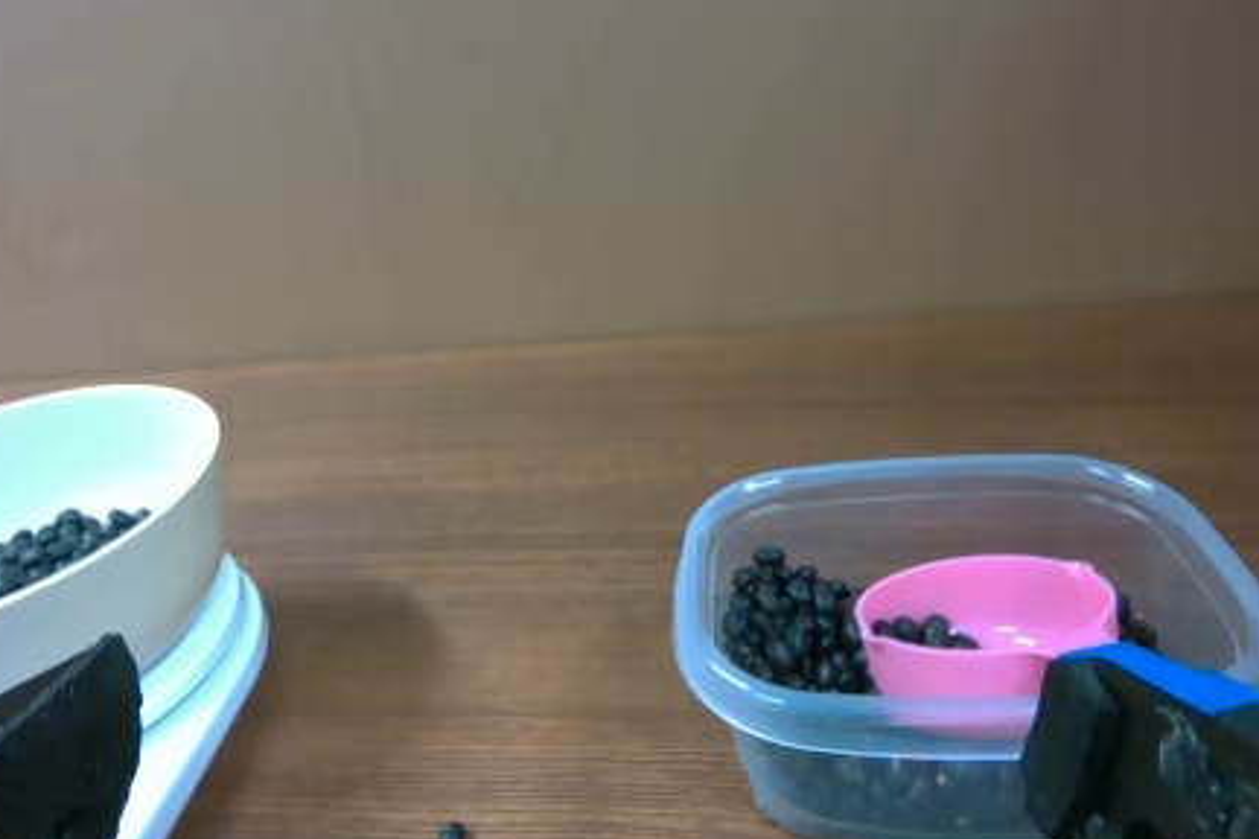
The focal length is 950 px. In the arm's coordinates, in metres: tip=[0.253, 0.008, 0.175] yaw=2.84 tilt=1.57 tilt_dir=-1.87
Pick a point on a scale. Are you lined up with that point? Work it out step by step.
Scale: pixel (196, 680)
Going straight down, the gripper lands: below the picture
Offset right in the picture ≈ -0.168 m
Offset up in the picture ≈ 0.186 m
Picture right, in the arm's axes = (cos(yaw), sin(yaw)) = (cos(2.84), sin(2.84)) = (-0.955, 0.297)
Picture up, in the arm's axes = (-sin(yaw), cos(yaw)) = (-0.297, -0.955)
Move = offset right · picture right + offset up · picture up = -0.168 · (-0.955, 0.297) + 0.186 · (-0.297, -0.955) = (0.105, -0.228) m
Target = tip + move = (0.253, 0.008) + (0.105, -0.228) = (0.358, -0.220) m
Length of the move = √(0.105² + (-0.228)²) = 0.251 m
Lined up (within 0.02 m)? 0.251 ≥ 0.02, so no
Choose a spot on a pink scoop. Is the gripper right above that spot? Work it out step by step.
Pink scoop: pixel (1027, 601)
Going straight down, the gripper lands: below the picture
Offset right in the picture ≈ 0.120 m
Offset up in the picture ≈ 0.172 m
Picture right, in the arm's axes = (cos(yaw), sin(yaw)) = (cos(2.84), sin(2.84)) = (-0.955, 0.297)
Picture up, in the arm's axes = (-sin(yaw), cos(yaw)) = (-0.297, -0.955)
Move = offset right · picture right + offset up · picture up = 0.120 · (-0.955, 0.297) + 0.172 · (-0.297, -0.955) = (-0.166, -0.129) m
Target = tip + move = (0.253, 0.008) + (-0.166, -0.129) = (0.087, -0.121) m
Length of the move = √((-0.166)² + (-0.129)²) = 0.210 m
Lined up (within 0.02 m)? 0.210 ≥ 0.02, so no
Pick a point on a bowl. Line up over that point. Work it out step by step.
Bowl: pixel (100, 447)
Going straight down, the gripper lands: below the picture
Offset right in the picture ≈ -0.235 m
Offset up in the picture ≈ 0.282 m
Picture right, in the arm's axes = (cos(yaw), sin(yaw)) = (cos(2.84), sin(2.84)) = (-0.955, 0.297)
Picture up, in the arm's axes = (-sin(yaw), cos(yaw)) = (-0.297, -0.955)
Move = offset right · picture right + offset up · picture up = -0.235 · (-0.955, 0.297) + 0.282 · (-0.297, -0.955) = (0.141, -0.339) m
Target = tip + move = (0.253, 0.008) + (0.141, -0.339) = (0.394, -0.331) m
Length of the move = √(0.141² + (-0.339)²) = 0.367 m
Lined up already (within 0.02 m)? 0.367 ≥ 0.02, so no
